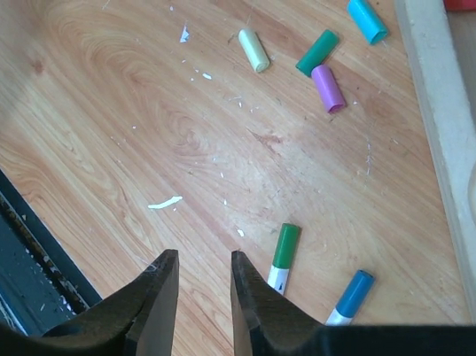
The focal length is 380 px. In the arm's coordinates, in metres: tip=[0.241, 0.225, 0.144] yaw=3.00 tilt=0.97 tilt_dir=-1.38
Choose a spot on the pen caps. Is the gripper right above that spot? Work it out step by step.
Pen caps: at (317, 53)
Where the gripper would land: (290, 244)
Offset right in the picture ≈ 0.020 m
Offset up in the picture ≈ 0.127 m
Picture right, in the arm's axes = (cos(yaw), sin(yaw)) = (cos(3.00), sin(3.00)) = (-0.990, 0.141)
Picture up, in the arm's axes = (-sin(yaw), cos(yaw)) = (-0.141, -0.990)
Move = offset right × picture right + offset up × picture up = 0.020 × (-0.990, 0.141) + 0.127 × (-0.141, -0.990) = (-0.038, -0.123) m
Goal = tip + move = (0.241, 0.225) + (-0.038, -0.123) = (0.203, 0.102) m
Distance to move = √((-0.038)² + (-0.123)²) = 0.129 m
Lined up (within 0.02 m)? 0.129 ≥ 0.02, so no
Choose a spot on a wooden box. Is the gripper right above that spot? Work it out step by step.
Wooden box: at (440, 133)
Where the gripper would land: (290, 244)
Offset right in the picture ≈ 0.088 m
Offset up in the picture ≈ 0.058 m
Picture right, in the arm's axes = (cos(yaw), sin(yaw)) = (cos(3.00), sin(3.00)) = (-0.990, 0.141)
Picture up, in the arm's axes = (-sin(yaw), cos(yaw)) = (-0.141, -0.990)
Move = offset right × picture right + offset up × picture up = 0.088 × (-0.990, 0.141) + 0.058 × (-0.141, -0.990) = (-0.095, -0.045) m
Goal = tip + move = (0.241, 0.225) + (-0.095, -0.045) = (0.146, 0.180) m
Distance to move = √((-0.095)² + (-0.045)²) = 0.105 m
Lined up (within 0.02 m)? 0.105 ≥ 0.02, so no
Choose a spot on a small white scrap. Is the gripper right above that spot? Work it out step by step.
Small white scrap: at (165, 204)
Where the gripper would land: (290, 244)
Offset right in the picture ≈ -0.106 m
Offset up in the picture ≈ 0.029 m
Picture right, in the arm's axes = (cos(yaw), sin(yaw)) = (cos(3.00), sin(3.00)) = (-0.990, 0.141)
Picture up, in the arm's axes = (-sin(yaw), cos(yaw)) = (-0.141, -0.990)
Move = offset right × picture right + offset up × picture up = -0.106 × (-0.990, 0.141) + 0.029 × (-0.141, -0.990) = (0.101, -0.044) m
Goal = tip + move = (0.241, 0.225) + (0.101, -0.044) = (0.342, 0.181) m
Distance to move = √(0.101² + (-0.044)²) = 0.110 m
Lined up (within 0.02 m)? 0.110 ≥ 0.02, so no
